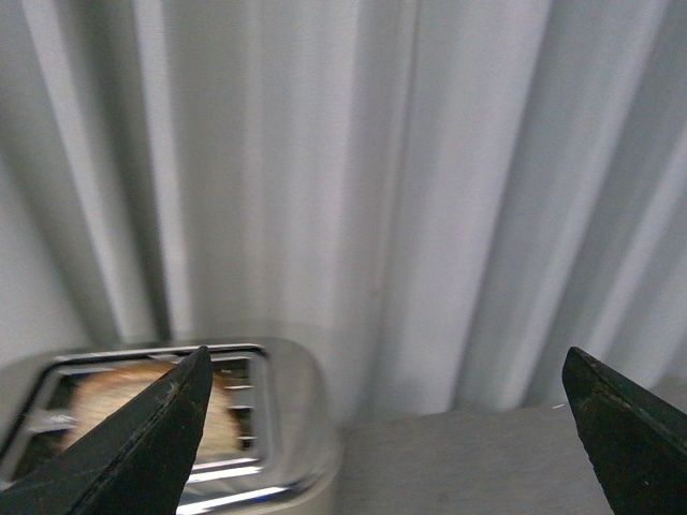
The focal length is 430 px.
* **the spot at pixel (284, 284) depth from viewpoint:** 469 millimeters
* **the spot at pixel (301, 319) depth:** 477 millimeters
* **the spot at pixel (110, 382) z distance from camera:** 331 millimeters
